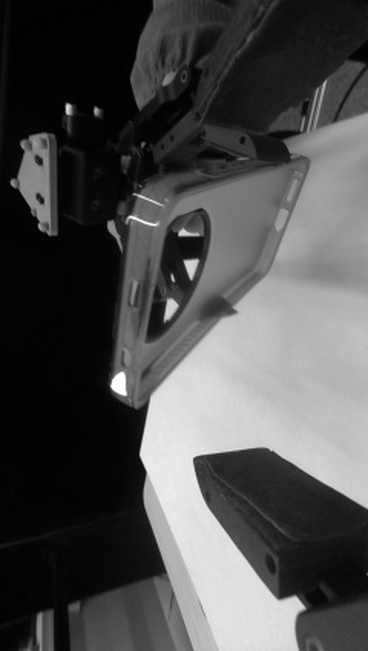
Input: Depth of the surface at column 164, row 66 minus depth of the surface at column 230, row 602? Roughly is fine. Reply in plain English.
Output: Estimated -2 inches.
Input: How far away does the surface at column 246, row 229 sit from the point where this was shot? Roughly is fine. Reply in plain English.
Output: About 7 inches.
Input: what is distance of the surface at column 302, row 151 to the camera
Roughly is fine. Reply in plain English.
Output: Depth: 11 inches.
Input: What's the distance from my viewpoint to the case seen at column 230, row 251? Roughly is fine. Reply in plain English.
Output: The camera is 7 inches from the case seen at column 230, row 251.
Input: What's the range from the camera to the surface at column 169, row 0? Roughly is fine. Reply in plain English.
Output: About 10 inches from the camera.
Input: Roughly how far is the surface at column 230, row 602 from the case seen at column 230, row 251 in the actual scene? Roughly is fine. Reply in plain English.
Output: Around 14 inches.
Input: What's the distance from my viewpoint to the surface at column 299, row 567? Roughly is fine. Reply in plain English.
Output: Around 2 inches.
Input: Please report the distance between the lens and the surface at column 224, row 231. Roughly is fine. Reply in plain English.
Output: 6 inches or so.
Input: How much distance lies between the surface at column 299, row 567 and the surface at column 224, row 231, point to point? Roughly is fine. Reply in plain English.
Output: I get 5 inches.
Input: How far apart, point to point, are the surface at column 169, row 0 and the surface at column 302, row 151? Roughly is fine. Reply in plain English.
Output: Roughly 6 inches.
